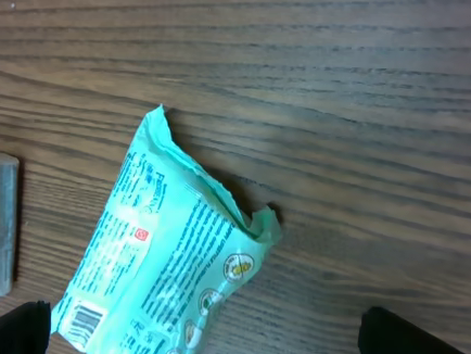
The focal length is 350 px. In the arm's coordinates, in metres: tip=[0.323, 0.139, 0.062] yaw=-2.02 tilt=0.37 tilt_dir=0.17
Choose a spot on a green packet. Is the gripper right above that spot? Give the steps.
Green packet: pixel (179, 249)
Where the gripper would land: (228, 275)
Error right in the image: about -0.021 m
Error up in the image: about 0.007 m
Image right, in the arm's axes = (cos(yaw), sin(yaw)) = (cos(-2.02), sin(-2.02)) = (-0.434, -0.901)
Image up, in the arm's axes = (-sin(yaw), cos(yaw)) = (0.901, -0.434)
Move = error right * image right + error up * image up = -0.021 * (-0.434, -0.901) + 0.007 * (0.901, -0.434) = (0.015, 0.016) m
New position = tip + move = (0.323, 0.139) + (0.015, 0.016) = (0.338, 0.155) m
Distance to move = sqrt(0.015^2 + 0.016^2) = 0.022 m
Lined up (within 0.02 m)? 0.022 >= 0.02, so no
